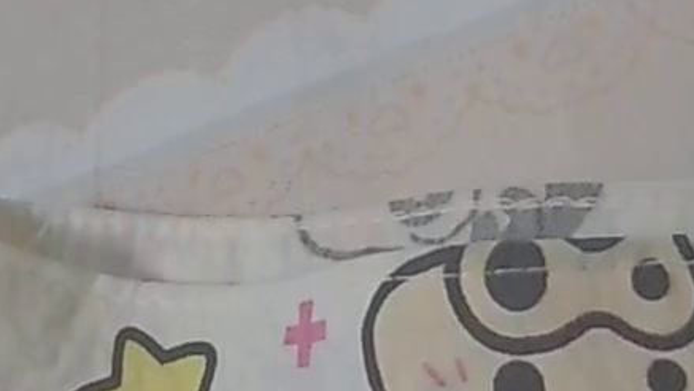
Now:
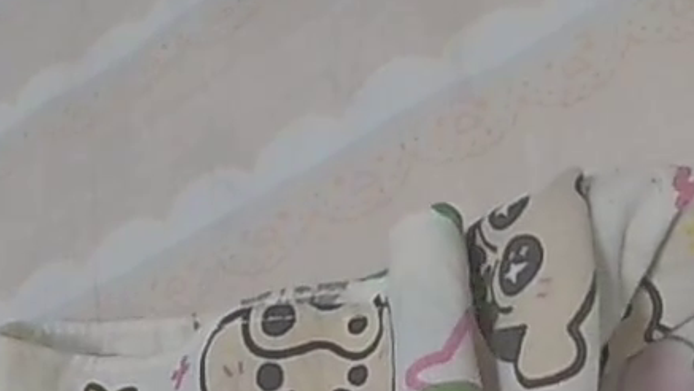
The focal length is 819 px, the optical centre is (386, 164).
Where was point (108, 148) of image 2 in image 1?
out of view
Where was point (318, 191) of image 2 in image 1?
[488, 60]
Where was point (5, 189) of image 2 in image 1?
out of view
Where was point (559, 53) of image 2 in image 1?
out of view
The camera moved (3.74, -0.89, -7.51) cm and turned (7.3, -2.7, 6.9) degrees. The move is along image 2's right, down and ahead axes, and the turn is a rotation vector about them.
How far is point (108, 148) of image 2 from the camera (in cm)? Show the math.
In image 1: out of view, so can't triangulate
Depth by eye: about 24.0 cm
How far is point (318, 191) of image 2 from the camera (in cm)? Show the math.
In image 1: (488, 60)
Lens distortion: small
Corrected for the turn = (488, 60) rotated by (-7.3, 2.7, -6.9) degrees = (519, 151)
Disparity in x = 519 - 318 = 201 px
Pixels from centre = 519 - 386 = 133 px
Depth = (focal length * move right - pixels from centre * move ahead) / disparity = (819 * 3.74 - 133 * (-7.51)) / 201 = (3063.06 - (-998.83)) / 201 = 4061.89 / 201 = 20.2 cm
